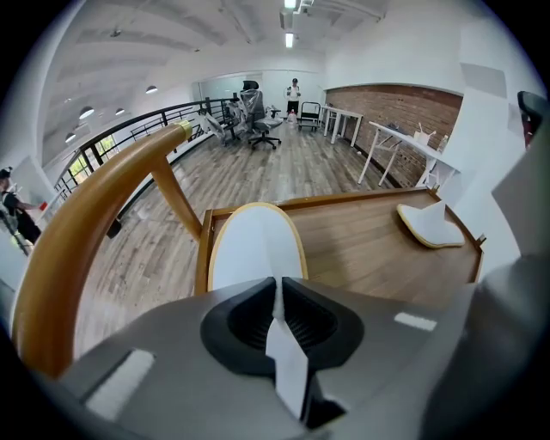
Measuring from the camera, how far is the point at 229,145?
240.5 centimetres

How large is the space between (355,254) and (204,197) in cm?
144.6

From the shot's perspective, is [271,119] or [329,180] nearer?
[329,180]

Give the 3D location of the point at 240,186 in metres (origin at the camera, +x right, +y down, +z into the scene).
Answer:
(-0.409, -0.320, 1.401)

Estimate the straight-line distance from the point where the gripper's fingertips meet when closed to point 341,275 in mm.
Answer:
75

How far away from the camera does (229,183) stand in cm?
145.2

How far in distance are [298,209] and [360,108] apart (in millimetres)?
3503

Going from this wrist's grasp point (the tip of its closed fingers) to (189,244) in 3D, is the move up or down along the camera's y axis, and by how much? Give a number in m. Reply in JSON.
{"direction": "down", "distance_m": 0.176}

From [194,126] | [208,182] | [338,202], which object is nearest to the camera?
[338,202]

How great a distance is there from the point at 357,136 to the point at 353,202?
3291mm

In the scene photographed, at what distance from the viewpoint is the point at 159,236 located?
927 millimetres

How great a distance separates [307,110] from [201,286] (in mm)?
5414

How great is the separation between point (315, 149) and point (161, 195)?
8.559ft

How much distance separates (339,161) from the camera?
1.978 metres

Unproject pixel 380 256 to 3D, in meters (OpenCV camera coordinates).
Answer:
(0.144, 0.057, 0.149)

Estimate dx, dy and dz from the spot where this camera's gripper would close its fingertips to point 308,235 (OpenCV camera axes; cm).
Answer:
(3.5, -2.6, 6.6)

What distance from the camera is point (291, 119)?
362.6cm

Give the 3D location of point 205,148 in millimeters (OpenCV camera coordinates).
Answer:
(-1510, -1433, 2379)

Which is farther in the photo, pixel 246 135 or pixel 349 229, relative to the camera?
pixel 246 135

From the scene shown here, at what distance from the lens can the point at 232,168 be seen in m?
1.709

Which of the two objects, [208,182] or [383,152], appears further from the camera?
[383,152]

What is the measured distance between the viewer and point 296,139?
2688 mm

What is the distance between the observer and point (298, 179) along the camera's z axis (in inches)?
60.11

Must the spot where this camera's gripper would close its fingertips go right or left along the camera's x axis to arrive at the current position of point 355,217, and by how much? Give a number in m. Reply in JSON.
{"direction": "right", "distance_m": 0.123}

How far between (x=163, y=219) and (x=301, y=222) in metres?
1.457

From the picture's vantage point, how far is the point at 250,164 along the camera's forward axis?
1.782 m

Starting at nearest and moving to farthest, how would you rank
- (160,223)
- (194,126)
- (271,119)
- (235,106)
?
(160,223)
(271,119)
(194,126)
(235,106)
